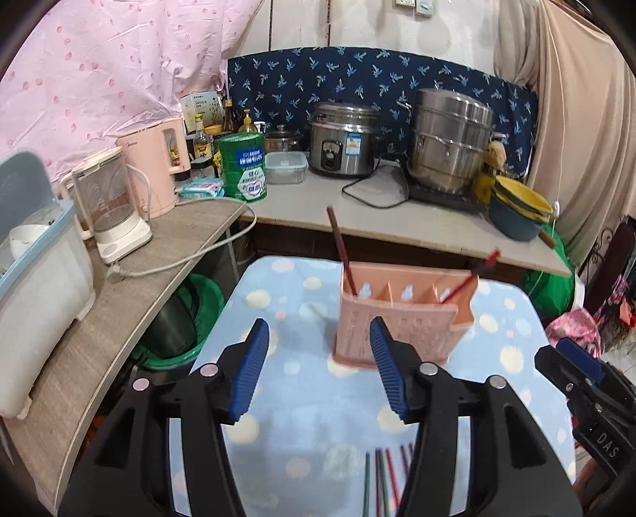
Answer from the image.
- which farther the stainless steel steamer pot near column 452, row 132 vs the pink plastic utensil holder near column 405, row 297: stainless steel steamer pot
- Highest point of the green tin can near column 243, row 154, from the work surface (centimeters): 23
